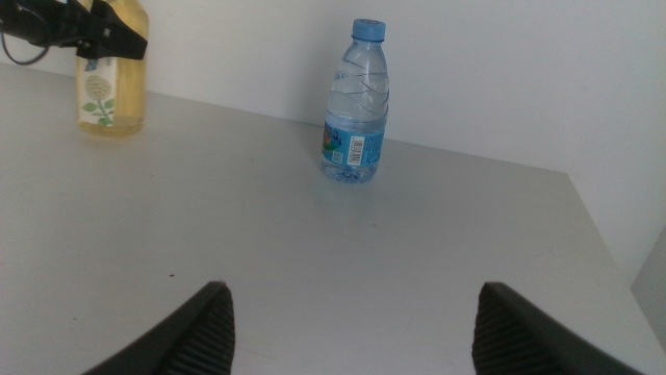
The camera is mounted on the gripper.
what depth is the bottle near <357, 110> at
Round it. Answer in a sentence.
In camera coordinates, the bottle near <357, 110> has a depth of 48 cm.
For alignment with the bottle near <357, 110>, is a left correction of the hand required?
No.
